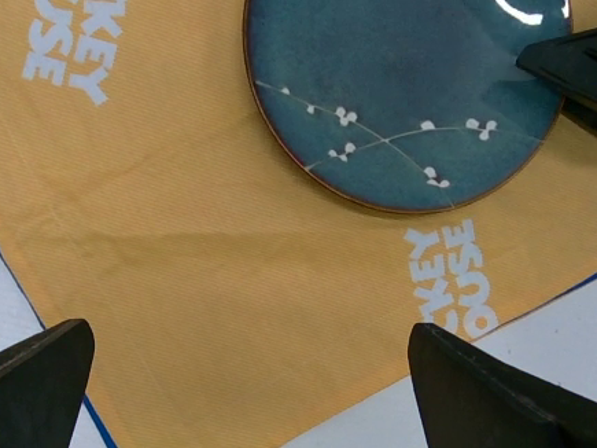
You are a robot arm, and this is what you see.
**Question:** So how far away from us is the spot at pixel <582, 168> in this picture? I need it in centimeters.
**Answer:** 39.7 cm

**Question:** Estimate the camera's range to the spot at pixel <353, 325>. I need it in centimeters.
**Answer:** 36.7 cm

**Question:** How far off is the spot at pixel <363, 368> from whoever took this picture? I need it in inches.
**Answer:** 14.5 in

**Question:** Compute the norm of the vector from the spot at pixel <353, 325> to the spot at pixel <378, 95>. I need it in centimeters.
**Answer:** 15.4 cm

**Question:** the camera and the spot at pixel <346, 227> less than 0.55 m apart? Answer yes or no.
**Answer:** Yes

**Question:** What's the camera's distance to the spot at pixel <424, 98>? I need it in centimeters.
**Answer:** 36.8 cm

